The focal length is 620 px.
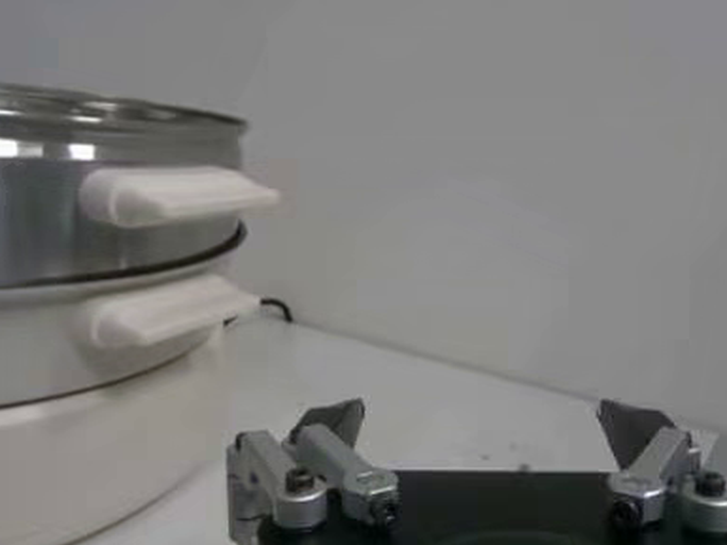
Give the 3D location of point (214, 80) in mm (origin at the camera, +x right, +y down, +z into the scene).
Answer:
(-157, -207, 690)

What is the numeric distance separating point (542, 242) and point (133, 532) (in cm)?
38.9

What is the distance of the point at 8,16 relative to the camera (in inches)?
31.79

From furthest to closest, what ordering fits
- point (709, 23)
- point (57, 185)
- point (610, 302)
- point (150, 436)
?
point (610, 302)
point (709, 23)
point (150, 436)
point (57, 185)

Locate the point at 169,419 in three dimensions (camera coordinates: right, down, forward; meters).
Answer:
(-0.108, 0.083, 0.368)

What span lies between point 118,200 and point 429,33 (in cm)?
38.6

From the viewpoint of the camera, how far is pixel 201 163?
344 millimetres

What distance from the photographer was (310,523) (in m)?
0.14

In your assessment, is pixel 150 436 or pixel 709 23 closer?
pixel 150 436

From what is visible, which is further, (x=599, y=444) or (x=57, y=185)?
(x=599, y=444)

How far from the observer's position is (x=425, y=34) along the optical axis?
22.54 inches

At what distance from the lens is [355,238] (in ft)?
2.12

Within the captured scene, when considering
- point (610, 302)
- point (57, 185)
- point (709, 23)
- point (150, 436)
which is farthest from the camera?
point (610, 302)

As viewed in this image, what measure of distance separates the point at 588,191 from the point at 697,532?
1.417 feet

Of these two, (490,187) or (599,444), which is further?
(490,187)

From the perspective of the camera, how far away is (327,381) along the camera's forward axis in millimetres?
565

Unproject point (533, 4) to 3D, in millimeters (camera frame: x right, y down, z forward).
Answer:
(148, -234, 520)

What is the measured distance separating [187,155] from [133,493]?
18.6 cm

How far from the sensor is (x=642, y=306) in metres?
0.52

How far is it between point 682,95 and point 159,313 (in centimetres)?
42.8

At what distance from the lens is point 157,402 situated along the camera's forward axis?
35.6 centimetres

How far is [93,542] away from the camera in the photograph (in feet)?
1.17

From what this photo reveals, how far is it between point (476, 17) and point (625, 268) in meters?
0.26
